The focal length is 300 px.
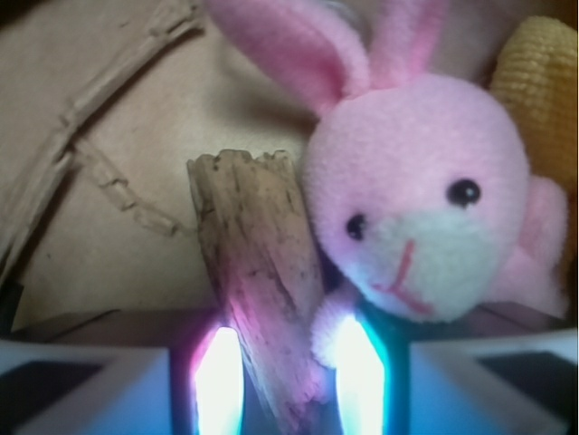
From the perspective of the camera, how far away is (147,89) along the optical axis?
0.167 ft

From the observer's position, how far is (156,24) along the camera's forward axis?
0.050 metres

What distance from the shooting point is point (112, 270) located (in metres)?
0.051

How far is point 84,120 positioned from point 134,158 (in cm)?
1.1

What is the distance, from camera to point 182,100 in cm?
5.1

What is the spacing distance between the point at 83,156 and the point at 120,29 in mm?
24

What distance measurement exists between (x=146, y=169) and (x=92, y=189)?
0.010 m

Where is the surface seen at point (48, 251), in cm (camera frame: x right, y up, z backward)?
(-4.0, -0.5, -5.0)

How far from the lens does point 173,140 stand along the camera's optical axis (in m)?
0.051

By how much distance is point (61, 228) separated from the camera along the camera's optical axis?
5.0 centimetres

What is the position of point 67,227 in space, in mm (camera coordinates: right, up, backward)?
(-36, -1, -50)

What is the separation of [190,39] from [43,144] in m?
0.032

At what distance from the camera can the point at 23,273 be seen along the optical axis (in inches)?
1.96

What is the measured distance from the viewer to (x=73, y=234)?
0.050m

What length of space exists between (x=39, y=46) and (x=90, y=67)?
1.2 cm

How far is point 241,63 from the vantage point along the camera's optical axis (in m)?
0.052

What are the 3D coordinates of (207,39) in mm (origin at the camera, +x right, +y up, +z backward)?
(-12, 32, -52)
